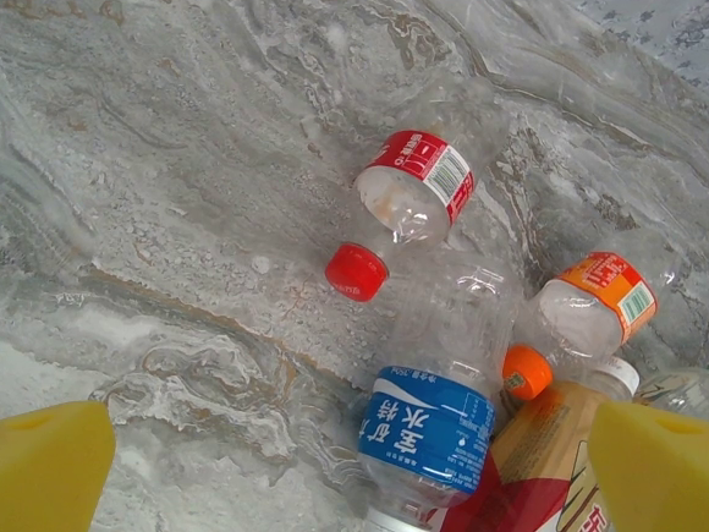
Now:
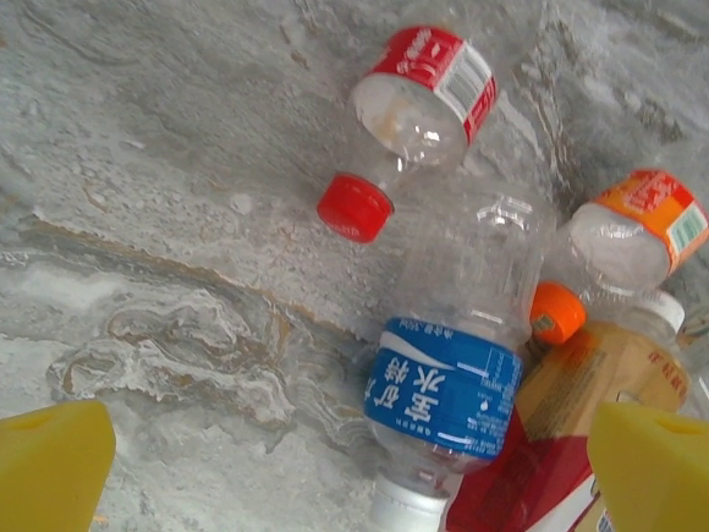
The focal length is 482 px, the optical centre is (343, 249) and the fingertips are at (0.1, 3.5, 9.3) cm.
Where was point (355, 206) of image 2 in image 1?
[357, 269]
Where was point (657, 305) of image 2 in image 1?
[614, 369]
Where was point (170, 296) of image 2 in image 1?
[197, 339]
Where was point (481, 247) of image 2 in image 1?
[460, 309]
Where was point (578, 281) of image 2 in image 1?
[545, 345]
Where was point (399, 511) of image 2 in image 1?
out of view
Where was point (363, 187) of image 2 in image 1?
[364, 254]
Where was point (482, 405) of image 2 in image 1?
[460, 441]
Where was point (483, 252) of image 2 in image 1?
[462, 313]
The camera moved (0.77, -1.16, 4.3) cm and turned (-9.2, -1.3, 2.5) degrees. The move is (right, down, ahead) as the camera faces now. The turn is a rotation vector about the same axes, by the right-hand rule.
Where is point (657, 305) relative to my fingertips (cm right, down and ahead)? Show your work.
Same point in image 1: (614, 369)
Lens distortion: small
With the camera's turn undone = (614, 369) rotated by (9.2, 1.3, -2.5) degrees = (625, 278)
Disparity in x = 625 - 657 = -32 px
Pixels from centre = 625 - 343 = 282 px
Depth = (focal length * move right - pixels from centre * move ahead) / disparity = (482 * 0.77 - 282 * 4.3) / (-32) = (371.14 - 1212.6) / (-32) = -841.46 / (-32) = 26.3 cm
Right of the camera: about 17.4 cm
Down from the camera: about 3.1 cm
Offset = (right, down, depth) - fingertips = (17.4, 3.1, 26.3) - (0.1, 3.5, 9.3) = (17.3, -0.4, 17.0) cm
If I closed now, would that point be between the fingertips? no
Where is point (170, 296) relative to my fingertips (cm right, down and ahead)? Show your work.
Same point in image 1: (197, 339)
Lens distortion: small
With the camera's turn undone = (197, 339) rotated by (9.2, 1.3, -2.5) degrees = (214, 266)
Disparity in x = 214 - 170 = 44 px
Pixels from centre = 214 - 343 = -129 px
Depth = (focal length * move right - pixels from centre * move ahead) / disparity = (482 * 0.77 - (-129) * 4.3) / 44 = (371.14 - (-554.7)) / 44 = 925.84 / 44 = 21.0 cm
Right of the camera = (x - centre x) * depth / focal length = (170 - 343) * 21.0 / 482 = -7.5 cm
Down from the camera = (y - centre y) * depth / focal length = (296 - 249) * 21.0 / 482 = 2.0 cm
Offset = (right, down, depth) - fingertips = (-7.5, 2.0, 21.0) - (0.1, 3.5, 9.3) = (-7.6, -1.5, 11.7) cm
If I closed now, would that point be between the fingertips? no
